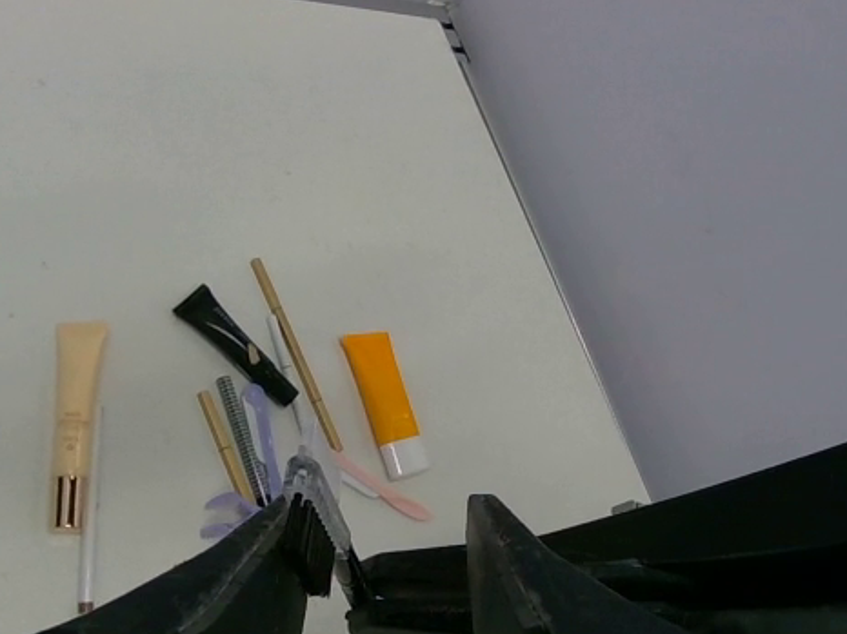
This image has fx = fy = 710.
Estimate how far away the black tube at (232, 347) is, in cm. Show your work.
Real size ~ 9.4 cm
Edge pixels: (187, 296), (282, 404)
Size in pixels = sqrt((282 - 187)**2 + (404 - 296)**2) = 144 px
Depth = focal length * real size / size in pixels = 710 * 9.4 / 144 = 46.3 cm
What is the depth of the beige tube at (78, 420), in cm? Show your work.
Real size ~ 12.4 cm
Edge pixels: (75, 533), (82, 324)
Size in pixels = sqrt((82 - 75)**2 + (533 - 324)**2) = 209 px
Depth = focal length * real size / size in pixels = 710 * 12.4 / 209 = 42.1 cm
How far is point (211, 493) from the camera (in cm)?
44.7
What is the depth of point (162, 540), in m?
0.42
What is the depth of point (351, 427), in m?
0.53
